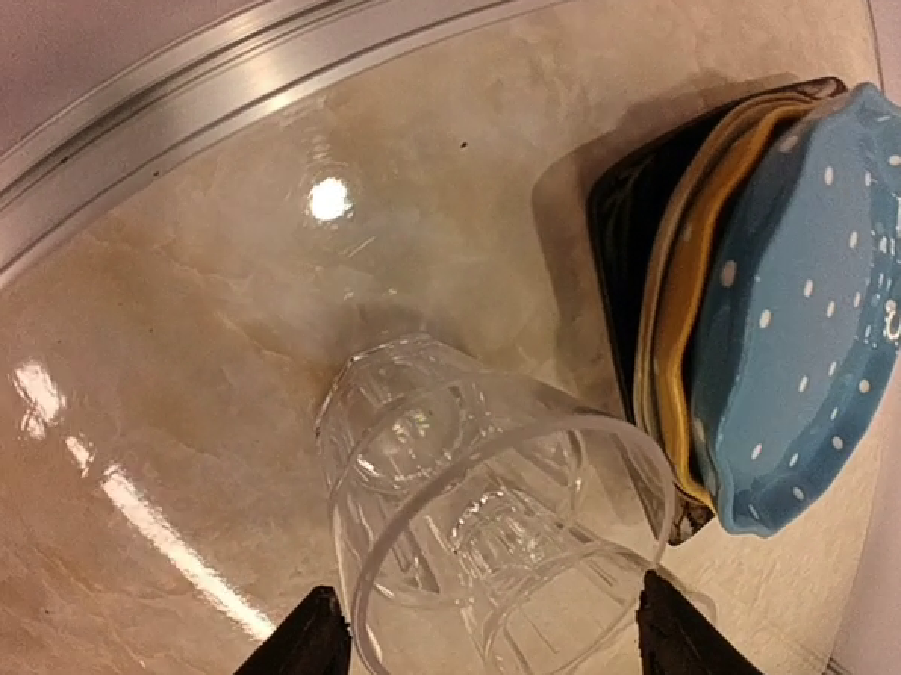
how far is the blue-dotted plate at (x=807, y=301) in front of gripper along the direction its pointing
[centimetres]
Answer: 11.0 centimetres.
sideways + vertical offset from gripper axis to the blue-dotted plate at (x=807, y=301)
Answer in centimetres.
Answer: Right 12.6 centimetres and up 2.1 centimetres.
